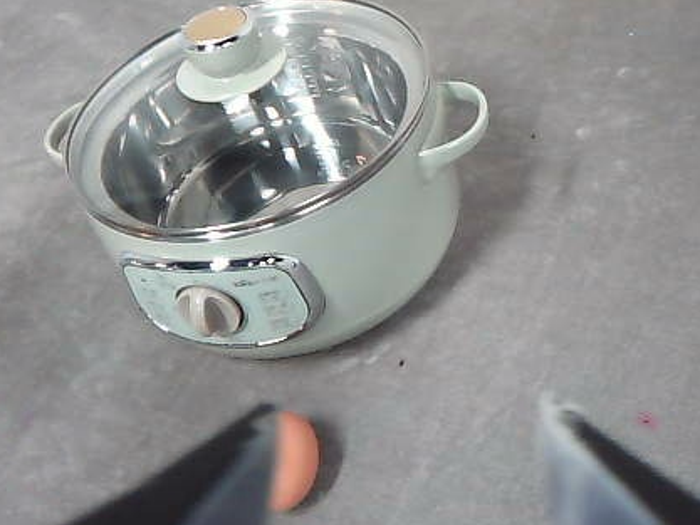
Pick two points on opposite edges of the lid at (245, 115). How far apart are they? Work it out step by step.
Real size ≈ 23.3 cm
Opposite edges: (83, 194), (414, 35)
Apparent size = √((414 − 83)² + (194 − 35)²) = 367 px
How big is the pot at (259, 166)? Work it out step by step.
Real size ≈ 21.9 cm
Opposite edges: (122, 270), (431, 81)
Apparent size = √((431 − 122)² + (270 − 81)²) = 362 px
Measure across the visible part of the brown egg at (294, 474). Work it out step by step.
Real size ≈ 5.2 cm
Opposite edges: (291, 508), (300, 417)
Apparent size = √((300 − 291)² + (508 − 417)²) = 91 px
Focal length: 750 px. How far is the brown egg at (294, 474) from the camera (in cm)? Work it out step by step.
Distance = focal length × real size / apparent size = 750 × 5.2 / 91 = 42.9 cm
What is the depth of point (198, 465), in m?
0.101
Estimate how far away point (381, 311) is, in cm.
48.8
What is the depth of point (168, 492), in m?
0.092
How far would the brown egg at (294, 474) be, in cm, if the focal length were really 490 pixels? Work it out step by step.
Distance = focal length × real size / apparent size = 490 × 5.2 / 91 = 28.0 cm
